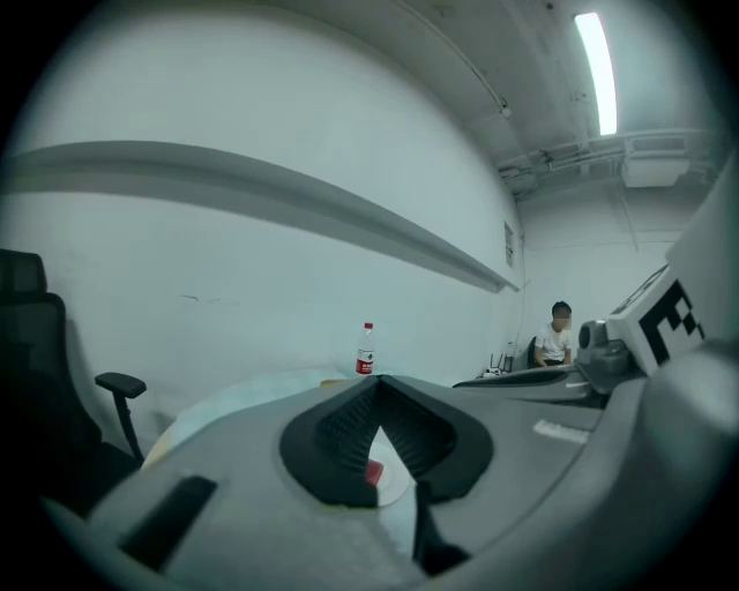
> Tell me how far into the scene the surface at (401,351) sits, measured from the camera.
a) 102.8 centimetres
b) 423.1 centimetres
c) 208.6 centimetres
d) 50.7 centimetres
a
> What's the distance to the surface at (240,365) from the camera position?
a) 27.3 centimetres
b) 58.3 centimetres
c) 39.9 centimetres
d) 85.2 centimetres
b
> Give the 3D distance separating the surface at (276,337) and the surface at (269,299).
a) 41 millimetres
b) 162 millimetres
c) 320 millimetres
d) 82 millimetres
b
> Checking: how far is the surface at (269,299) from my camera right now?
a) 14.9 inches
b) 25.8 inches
b
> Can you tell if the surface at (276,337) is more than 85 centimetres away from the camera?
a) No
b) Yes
a
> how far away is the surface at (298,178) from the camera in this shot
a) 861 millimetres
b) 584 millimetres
b
